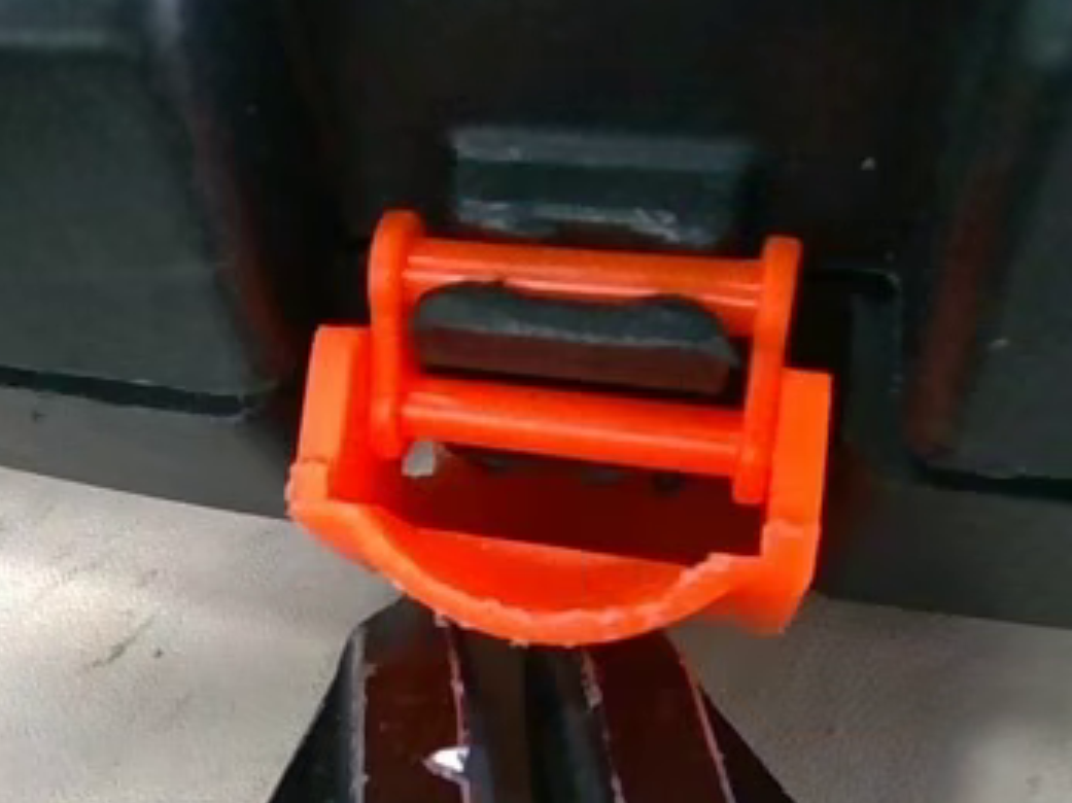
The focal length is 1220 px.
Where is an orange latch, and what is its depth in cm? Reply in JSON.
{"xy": [529, 545], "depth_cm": 6.9}
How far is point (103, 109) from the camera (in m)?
0.058
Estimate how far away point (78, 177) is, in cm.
6.2
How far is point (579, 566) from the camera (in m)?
0.068
